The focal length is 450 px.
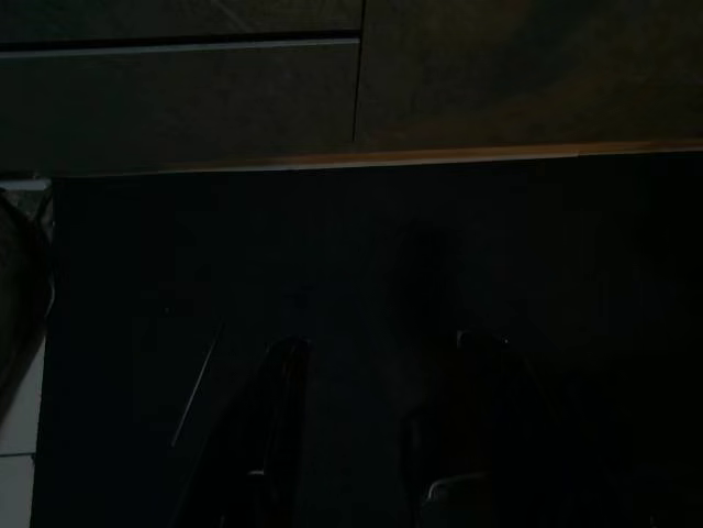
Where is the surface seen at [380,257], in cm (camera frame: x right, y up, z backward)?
(3.5, 0.6, -70.2)

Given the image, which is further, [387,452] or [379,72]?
[387,452]

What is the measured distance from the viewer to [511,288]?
695 millimetres

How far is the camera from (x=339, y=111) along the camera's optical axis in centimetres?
49.9

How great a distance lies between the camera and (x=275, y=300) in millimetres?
691

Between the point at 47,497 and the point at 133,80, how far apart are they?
2.004 ft

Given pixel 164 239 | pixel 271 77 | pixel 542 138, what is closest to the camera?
pixel 271 77

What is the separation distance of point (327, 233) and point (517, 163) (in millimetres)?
332

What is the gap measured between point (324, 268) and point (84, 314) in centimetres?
38.2

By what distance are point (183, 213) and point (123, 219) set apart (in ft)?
0.32

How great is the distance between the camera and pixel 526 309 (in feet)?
2.26

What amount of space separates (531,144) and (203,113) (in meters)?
0.44

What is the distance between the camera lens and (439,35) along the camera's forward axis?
37.9 cm

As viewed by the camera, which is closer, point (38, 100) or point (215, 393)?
point (38, 100)

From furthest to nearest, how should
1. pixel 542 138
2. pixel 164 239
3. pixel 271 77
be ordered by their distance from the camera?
pixel 164 239
pixel 542 138
pixel 271 77

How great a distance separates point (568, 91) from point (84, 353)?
75.6 centimetres

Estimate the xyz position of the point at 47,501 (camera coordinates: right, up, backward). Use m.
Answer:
(-0.453, -0.349, -0.634)

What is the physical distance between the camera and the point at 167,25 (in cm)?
34.5

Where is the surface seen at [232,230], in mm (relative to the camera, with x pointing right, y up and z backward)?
(-202, 50, -707)

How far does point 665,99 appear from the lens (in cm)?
51.9

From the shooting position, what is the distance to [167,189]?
71.4cm

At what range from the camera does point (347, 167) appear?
0.72m

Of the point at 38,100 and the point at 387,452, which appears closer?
the point at 38,100
